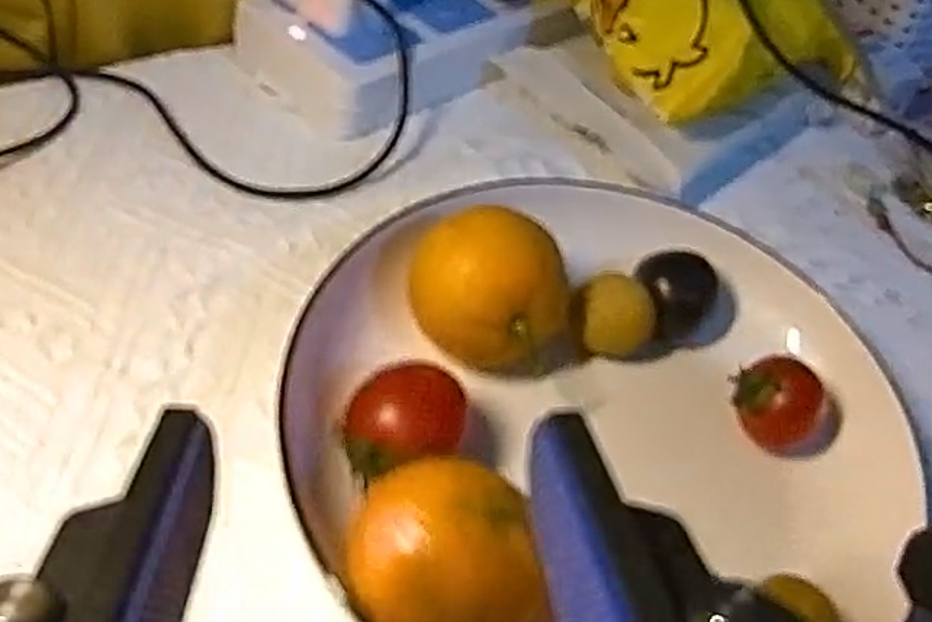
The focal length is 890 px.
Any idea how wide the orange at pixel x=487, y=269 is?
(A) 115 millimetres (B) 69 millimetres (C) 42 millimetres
C
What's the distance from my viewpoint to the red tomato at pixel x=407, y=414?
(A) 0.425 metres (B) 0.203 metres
B
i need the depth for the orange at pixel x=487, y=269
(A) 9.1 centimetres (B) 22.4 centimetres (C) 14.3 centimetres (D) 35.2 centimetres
B
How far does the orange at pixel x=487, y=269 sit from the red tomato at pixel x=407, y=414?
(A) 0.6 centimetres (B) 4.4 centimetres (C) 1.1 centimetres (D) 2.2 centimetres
B
